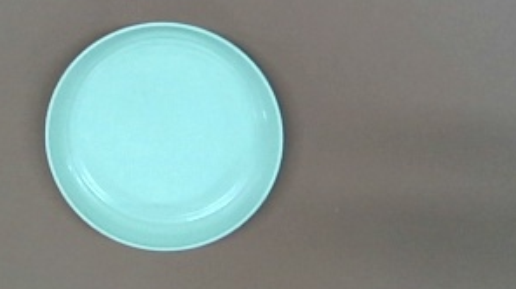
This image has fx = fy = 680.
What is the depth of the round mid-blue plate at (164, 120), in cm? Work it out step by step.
Actual span ≈ 19.7 cm
Opposite edges: (46, 136), (283, 136)
Apparent span = 283 − 46 = 237 px
Depth = focal length × actual span / apparent span = 680 × 19.7 / 237 = 56.5 cm
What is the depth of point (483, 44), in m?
0.568
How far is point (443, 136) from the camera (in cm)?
58.3
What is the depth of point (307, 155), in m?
0.588
